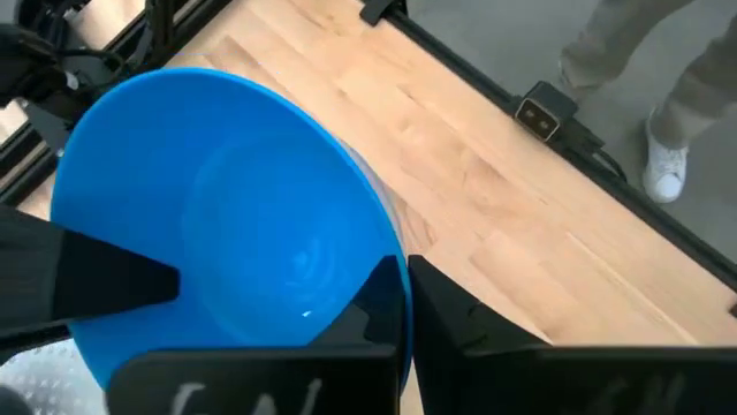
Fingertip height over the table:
29 cm
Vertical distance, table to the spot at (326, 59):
0 cm
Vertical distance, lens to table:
40 cm
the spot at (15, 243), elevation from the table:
31 cm
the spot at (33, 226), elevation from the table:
31 cm
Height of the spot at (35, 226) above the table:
31 cm
